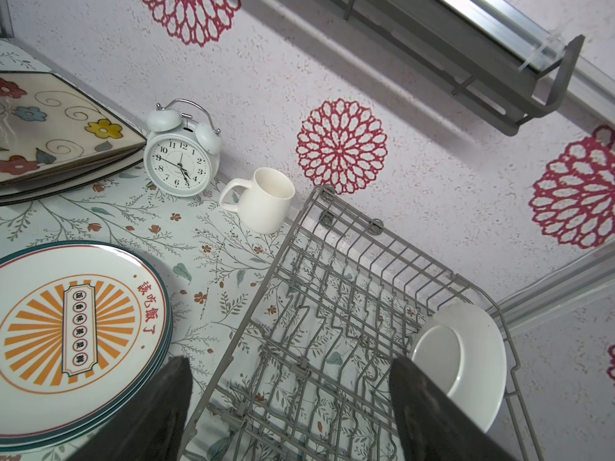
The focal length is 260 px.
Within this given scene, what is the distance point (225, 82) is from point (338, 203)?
12.16 inches

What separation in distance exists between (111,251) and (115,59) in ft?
1.397

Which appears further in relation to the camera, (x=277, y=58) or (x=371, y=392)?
(x=277, y=58)

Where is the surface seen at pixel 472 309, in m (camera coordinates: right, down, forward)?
(0.215, 0.097, 0.355)

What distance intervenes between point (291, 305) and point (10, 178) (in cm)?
38.7

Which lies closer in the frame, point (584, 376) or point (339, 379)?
point (339, 379)

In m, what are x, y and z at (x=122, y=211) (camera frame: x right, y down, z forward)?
(-0.283, -0.027, 0.375)

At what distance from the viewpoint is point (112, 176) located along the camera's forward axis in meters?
0.402

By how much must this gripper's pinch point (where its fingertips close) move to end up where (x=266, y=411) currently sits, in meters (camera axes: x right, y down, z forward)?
(-0.044, 0.151, 0.211)

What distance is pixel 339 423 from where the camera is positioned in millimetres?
340

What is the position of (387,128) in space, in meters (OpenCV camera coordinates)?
(0.136, -0.164, 0.453)

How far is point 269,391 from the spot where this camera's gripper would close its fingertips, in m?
0.272

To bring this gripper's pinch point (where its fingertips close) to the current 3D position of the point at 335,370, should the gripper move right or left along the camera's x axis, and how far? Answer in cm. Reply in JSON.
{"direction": "right", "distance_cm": 4.6}

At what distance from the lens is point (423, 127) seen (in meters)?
0.439

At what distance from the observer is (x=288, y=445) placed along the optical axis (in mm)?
301

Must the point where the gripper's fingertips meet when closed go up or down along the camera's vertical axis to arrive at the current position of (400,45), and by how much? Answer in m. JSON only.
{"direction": "up", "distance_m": 0.249}

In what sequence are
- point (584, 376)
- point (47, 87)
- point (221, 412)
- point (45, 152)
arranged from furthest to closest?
1. point (584, 376)
2. point (47, 87)
3. point (45, 152)
4. point (221, 412)

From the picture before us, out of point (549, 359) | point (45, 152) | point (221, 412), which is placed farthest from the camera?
point (549, 359)

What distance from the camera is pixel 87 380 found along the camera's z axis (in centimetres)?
23.1

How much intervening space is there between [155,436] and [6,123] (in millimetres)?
471

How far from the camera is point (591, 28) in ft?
1.097

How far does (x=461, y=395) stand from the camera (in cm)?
29.7

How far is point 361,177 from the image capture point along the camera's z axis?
0.512m

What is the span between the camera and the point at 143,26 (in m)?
0.451

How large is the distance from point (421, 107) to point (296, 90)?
0.209 metres

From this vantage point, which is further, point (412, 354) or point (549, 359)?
point (549, 359)

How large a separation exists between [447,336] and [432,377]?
5.3cm
